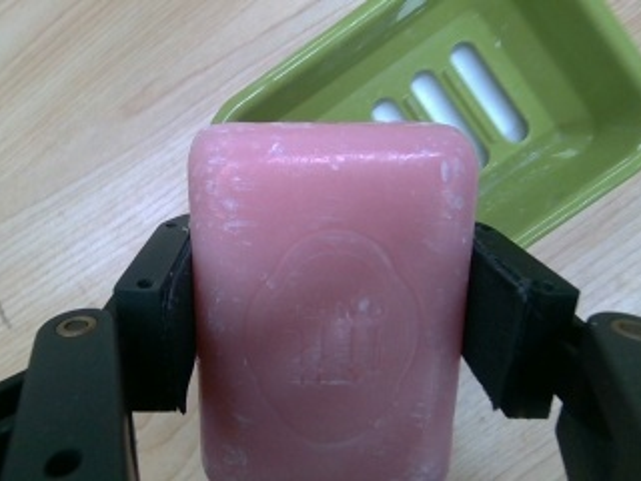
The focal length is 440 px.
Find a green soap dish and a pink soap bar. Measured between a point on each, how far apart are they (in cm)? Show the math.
Green soap dish: at (523, 71), depth ≈ 15.7 cm
Pink soap bar: at (333, 205), depth ≈ 7.3 cm
Offset in the image plane ≈ 9.7 cm
Depth offset = 15.7 - 7.3 = 8.4 cm
Total distance = √(offset in the image plane² + depth offset²) = √(9.7² + 8.4²) = 12.8 cm
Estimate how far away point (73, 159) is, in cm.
17.4
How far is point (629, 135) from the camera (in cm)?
13.4
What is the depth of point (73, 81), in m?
0.172
